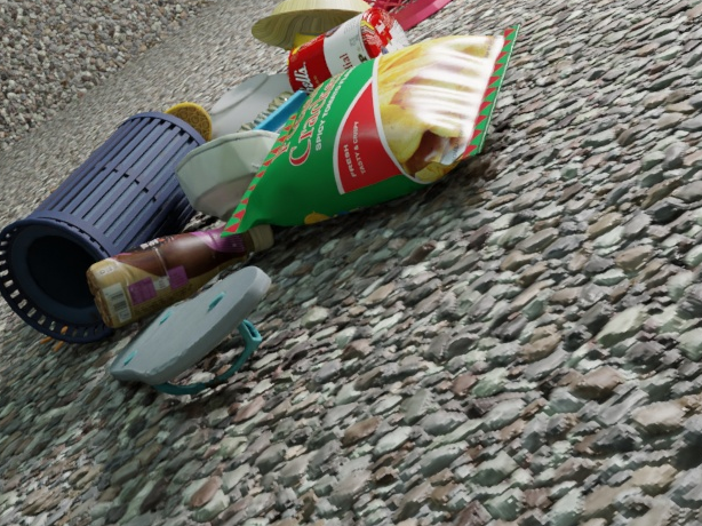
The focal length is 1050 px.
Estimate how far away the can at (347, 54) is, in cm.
119.6
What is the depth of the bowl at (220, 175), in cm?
103.9
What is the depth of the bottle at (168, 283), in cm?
93.0
